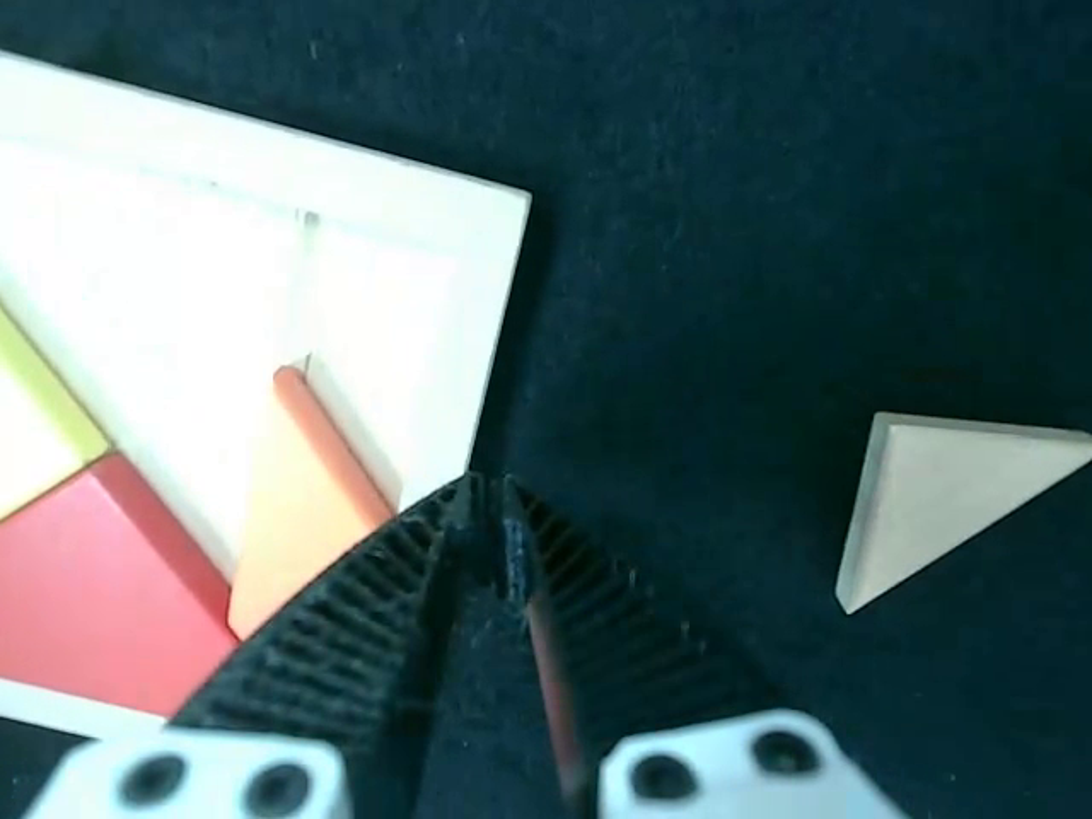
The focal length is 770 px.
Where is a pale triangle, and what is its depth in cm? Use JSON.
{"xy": [947, 495], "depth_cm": 12.8}
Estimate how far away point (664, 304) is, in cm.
12.8
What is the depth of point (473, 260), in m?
0.124
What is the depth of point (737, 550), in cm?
14.1
